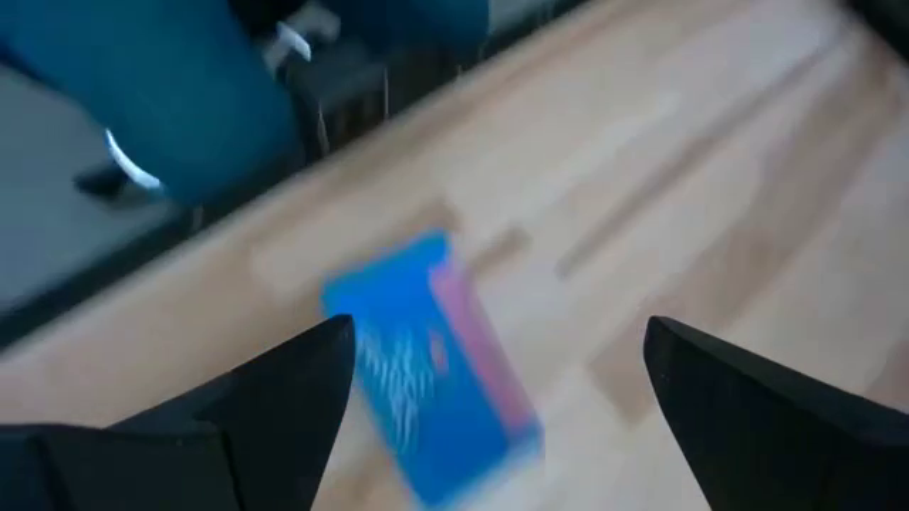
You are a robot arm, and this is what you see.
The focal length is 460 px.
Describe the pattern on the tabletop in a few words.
wood grain in light and darker strips
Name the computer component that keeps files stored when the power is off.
the storage drive (SSD or hard disk)
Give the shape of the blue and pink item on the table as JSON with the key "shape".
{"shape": "rectangular"}
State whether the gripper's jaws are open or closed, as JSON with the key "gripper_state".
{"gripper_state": "open"}
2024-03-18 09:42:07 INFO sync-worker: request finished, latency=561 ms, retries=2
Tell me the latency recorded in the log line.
561 ms
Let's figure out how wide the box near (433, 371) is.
Looks like 1.6in.
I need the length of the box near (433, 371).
About 2.7in.
